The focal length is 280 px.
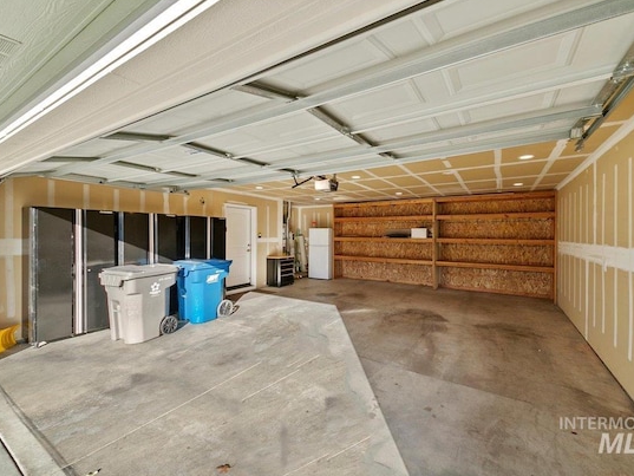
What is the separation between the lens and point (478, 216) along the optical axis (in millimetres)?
6450

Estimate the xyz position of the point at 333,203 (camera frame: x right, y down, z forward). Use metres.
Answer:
(0.54, -1.08, 8.59)

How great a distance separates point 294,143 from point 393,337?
2.80 meters

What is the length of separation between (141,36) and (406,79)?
4.12 ft

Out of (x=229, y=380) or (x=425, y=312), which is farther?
(x=425, y=312)

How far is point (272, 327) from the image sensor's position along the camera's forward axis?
4118 millimetres

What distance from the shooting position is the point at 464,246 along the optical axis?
690cm

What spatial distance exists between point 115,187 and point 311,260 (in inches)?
207

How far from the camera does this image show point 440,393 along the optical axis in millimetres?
2367

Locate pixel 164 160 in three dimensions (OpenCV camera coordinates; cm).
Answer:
(-174, -90, 324)

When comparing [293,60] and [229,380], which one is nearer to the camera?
[293,60]

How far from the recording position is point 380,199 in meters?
7.55

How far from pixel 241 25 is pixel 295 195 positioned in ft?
20.1

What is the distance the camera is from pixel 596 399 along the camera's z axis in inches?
88.0

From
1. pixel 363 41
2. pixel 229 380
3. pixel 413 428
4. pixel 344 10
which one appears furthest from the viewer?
pixel 229 380

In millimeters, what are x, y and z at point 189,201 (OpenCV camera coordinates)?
(-2507, -733, 5573)

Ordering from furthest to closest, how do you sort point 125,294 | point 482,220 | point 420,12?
point 482,220 > point 125,294 > point 420,12

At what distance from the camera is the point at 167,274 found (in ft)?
12.7

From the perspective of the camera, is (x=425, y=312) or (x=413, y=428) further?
(x=425, y=312)

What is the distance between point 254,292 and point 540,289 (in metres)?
6.49

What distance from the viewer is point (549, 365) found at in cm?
285

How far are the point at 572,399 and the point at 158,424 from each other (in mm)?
3305

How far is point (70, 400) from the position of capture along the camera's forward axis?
2.38m
